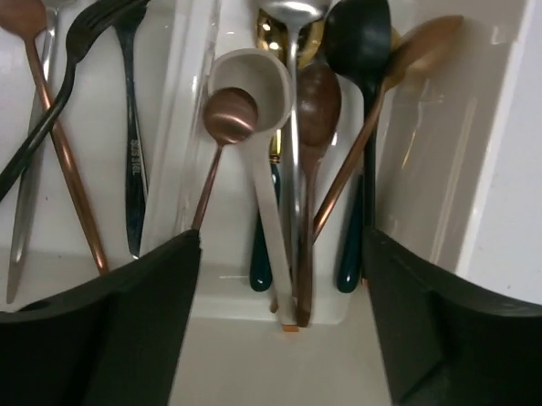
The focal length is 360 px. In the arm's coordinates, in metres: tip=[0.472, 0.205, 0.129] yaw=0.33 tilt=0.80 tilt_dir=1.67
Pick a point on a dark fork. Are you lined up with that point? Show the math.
Dark fork: pixel (104, 13)
Where the gripper would land if lowered straight down: (258, 210)
Gap right in the image ≈ -0.077 m
Gap up in the image ≈ 0.106 m
Image right, in the arm's axes = (cos(yaw), sin(yaw)) = (cos(0.33), sin(0.33)) = (0.946, 0.324)
Image up, in the arm's axes = (-sin(yaw), cos(yaw)) = (-0.324, 0.946)
Move = gap right · image right + gap up · image up = -0.077 · (0.946, 0.324) + 0.106 · (-0.324, 0.946) = (-0.107, 0.075) m
Goal = tip + move = (0.472, 0.205) + (-0.107, 0.075) = (0.365, 0.280) m
Length of the move = √((-0.107)² + 0.075²) = 0.131 m
Lined up (within 0.02 m)? 0.131 ≥ 0.02, so no
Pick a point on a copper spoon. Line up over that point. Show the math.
Copper spoon: pixel (230, 111)
Where the gripper would land if lowered straight down: (258, 210)
Gap right in the image ≈ -0.017 m
Gap up in the image ≈ 0.056 m
Image right, in the arm's axes = (cos(yaw), sin(yaw)) = (cos(0.33), sin(0.33)) = (0.946, 0.324)
Image up, in the arm's axes = (-sin(yaw), cos(yaw)) = (-0.324, 0.946)
Move = gap right · image right + gap up · image up = -0.017 · (0.946, 0.324) + 0.056 · (-0.324, 0.946) = (-0.034, 0.047) m
Goal = tip + move = (0.472, 0.205) + (-0.034, 0.047) = (0.438, 0.252) m
Length of the move = √((-0.034)² + 0.047²) = 0.058 m
Lined up already (within 0.02 m)? 0.058 ≥ 0.02, so no
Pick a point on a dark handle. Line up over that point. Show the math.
Dark handle: pixel (260, 271)
Where the gripper would land if lowered straight down: (258, 210)
Gap right in the image ≈ 0.000 m
Gap up in the image ≈ -0.039 m
Image right, in the arm's axes = (cos(yaw), sin(yaw)) = (cos(0.33), sin(0.33)) = (0.946, 0.324)
Image up, in the arm's axes = (-sin(yaw), cos(yaw)) = (-0.324, 0.946)
Move = gap right · image right + gap up · image up = 0.000 · (0.946, 0.324) + (-0.039) · (-0.324, 0.946) = (0.013, -0.037) m
Goal = tip + move = (0.472, 0.205) + (0.013, -0.037) = (0.485, 0.168) m
Length of the move = √(0.013² + (-0.037)²) = 0.039 m
Lined up already (within 0.02 m)? 0.039 ≥ 0.02, so no
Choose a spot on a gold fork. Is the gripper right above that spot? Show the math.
Gold fork: pixel (23, 15)
Where the gripper would land if lowered straight down: (258, 210)
Gap right in the image ≈ -0.119 m
Gap up in the image ≈ 0.106 m
Image right, in the arm's axes = (cos(yaw), sin(yaw)) = (cos(0.33), sin(0.33)) = (0.946, 0.324)
Image up, in the arm's axes = (-sin(yaw), cos(yaw)) = (-0.324, 0.946)
Move = gap right · image right + gap up · image up = -0.119 · (0.946, 0.324) + 0.106 · (-0.324, 0.946) = (-0.147, 0.062) m
Goal = tip + move = (0.472, 0.205) + (-0.147, 0.062) = (0.325, 0.267) m
Length of the move = √((-0.147)² + 0.062²) = 0.160 m
Lined up (within 0.02 m)? 0.160 ≥ 0.02, so no
